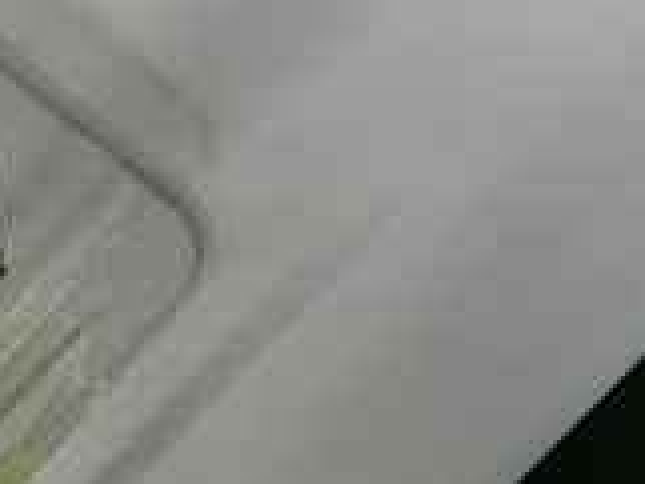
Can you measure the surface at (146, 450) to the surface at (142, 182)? 6.7 cm
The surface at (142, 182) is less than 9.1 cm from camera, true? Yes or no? no
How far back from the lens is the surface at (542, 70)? 20.0 cm
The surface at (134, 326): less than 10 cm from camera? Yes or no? no
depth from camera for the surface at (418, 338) 21.8 cm
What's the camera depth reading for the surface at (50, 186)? 19.4 cm
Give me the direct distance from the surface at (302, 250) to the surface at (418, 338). 3.8 cm
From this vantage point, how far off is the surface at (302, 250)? 20.6 cm
